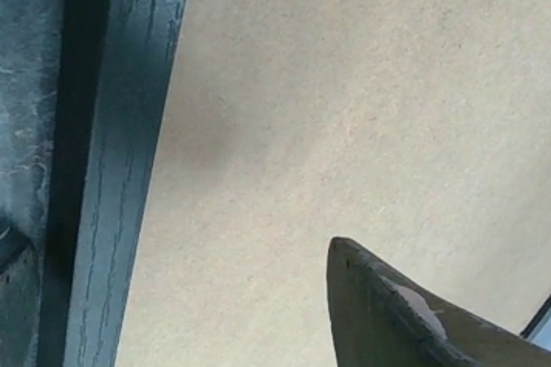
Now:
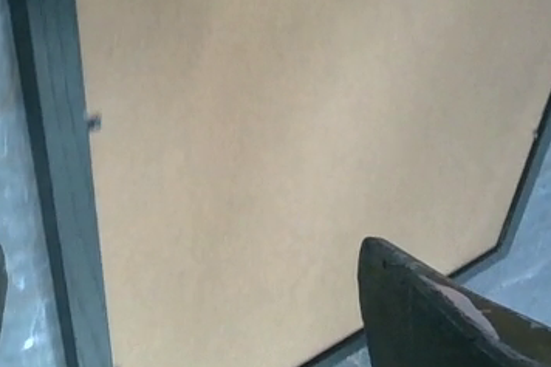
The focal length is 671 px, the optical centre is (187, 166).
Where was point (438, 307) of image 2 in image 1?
on the gripper
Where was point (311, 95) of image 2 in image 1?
hidden
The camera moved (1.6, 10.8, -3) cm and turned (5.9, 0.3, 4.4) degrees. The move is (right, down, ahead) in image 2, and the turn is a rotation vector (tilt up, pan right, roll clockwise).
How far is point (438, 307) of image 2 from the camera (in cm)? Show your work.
Match in image 1: it moves with the camera, so can't triangulate
Estimated depth ≈ 9.9 cm
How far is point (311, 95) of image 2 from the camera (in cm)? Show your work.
Match in image 1: hidden, so can't triangulate
Estimated depth ≈ 29.0 cm
